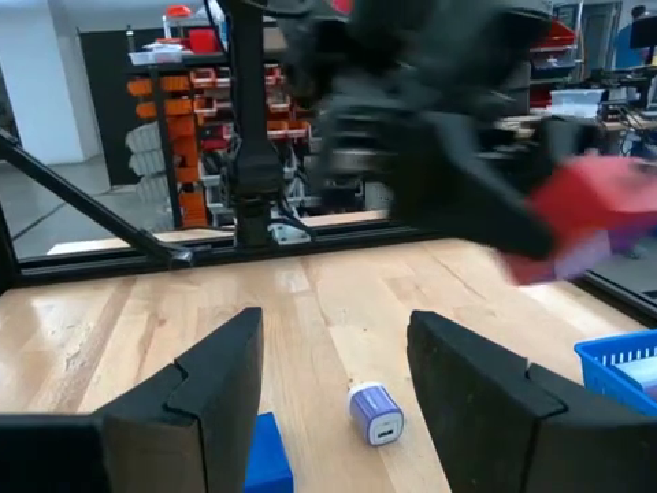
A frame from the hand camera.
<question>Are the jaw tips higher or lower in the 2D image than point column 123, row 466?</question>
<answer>The jaw tips are higher in the 2D image.</answer>
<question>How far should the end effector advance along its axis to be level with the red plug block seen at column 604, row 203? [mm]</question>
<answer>72 mm forward.</answer>
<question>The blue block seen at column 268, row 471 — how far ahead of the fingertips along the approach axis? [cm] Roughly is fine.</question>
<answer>Around 12 cm forward.</answer>
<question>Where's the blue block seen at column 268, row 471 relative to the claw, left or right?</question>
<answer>Pretty sure it's left.</answer>
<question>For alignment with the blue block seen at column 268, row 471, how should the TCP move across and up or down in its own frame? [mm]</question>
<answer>It's 25 mm left and 179 mm down in the gripper's frame.</answer>
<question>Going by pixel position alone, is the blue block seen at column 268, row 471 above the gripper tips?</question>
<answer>No.</answer>
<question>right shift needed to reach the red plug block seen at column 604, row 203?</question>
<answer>Yes</answer>
